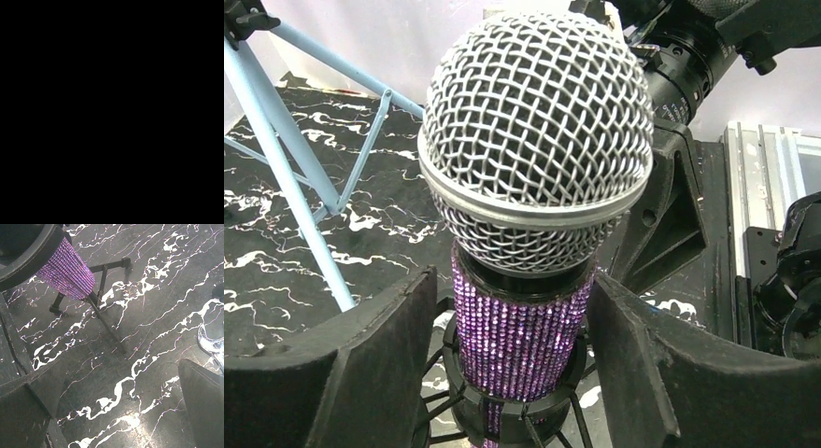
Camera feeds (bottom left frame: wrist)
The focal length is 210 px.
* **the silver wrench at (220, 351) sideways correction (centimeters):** right: 13.1
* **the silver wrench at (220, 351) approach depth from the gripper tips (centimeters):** 7.6
